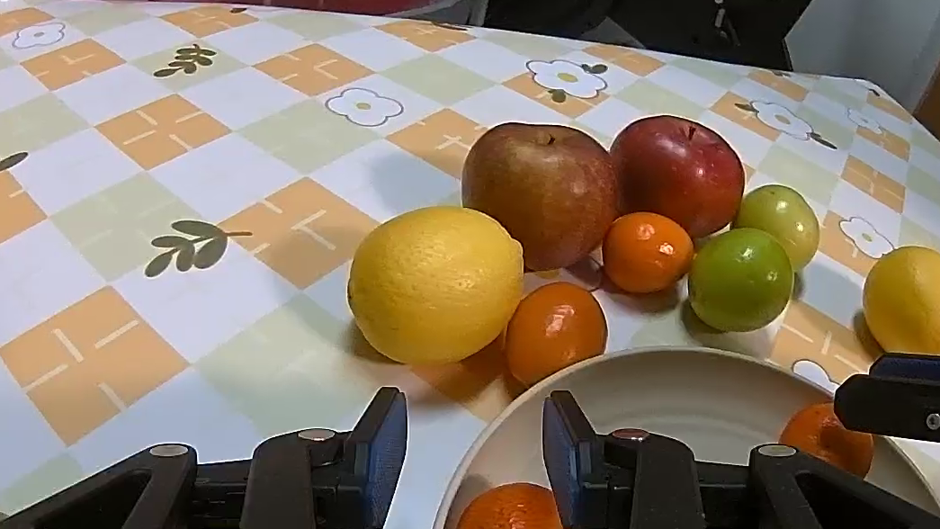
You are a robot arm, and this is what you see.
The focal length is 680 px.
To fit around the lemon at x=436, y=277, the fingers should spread 60 mm.
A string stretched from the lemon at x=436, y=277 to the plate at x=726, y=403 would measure 121 mm.
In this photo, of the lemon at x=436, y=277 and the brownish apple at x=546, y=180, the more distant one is the brownish apple.
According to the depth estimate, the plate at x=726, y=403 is 240 mm from the camera.
